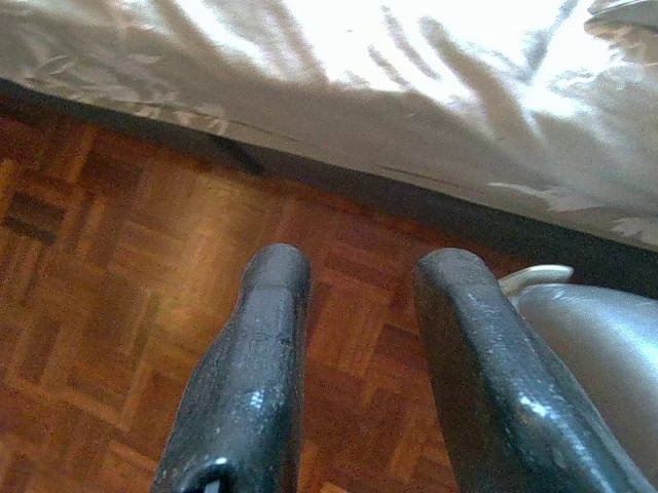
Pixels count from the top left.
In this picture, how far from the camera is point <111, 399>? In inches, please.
Roughly 32.5 in.

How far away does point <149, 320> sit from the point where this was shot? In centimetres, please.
Somewhere near 81.2 cm.

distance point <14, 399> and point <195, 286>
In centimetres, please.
Best guess: 48.8 cm.

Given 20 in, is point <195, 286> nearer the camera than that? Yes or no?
No

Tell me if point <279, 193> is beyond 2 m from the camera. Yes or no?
No

